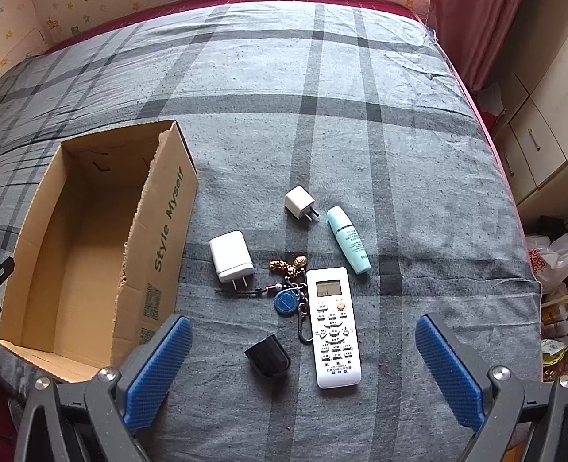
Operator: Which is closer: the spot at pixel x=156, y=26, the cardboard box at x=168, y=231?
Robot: the cardboard box at x=168, y=231
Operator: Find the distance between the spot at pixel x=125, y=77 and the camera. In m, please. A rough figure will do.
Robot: 0.53 m
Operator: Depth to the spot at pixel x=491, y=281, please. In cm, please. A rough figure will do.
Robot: 29 cm
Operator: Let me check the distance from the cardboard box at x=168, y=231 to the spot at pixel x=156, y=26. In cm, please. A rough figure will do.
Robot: 81 cm
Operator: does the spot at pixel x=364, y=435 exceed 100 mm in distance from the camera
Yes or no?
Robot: yes
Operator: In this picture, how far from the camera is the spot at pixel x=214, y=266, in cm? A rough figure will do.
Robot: 31 cm
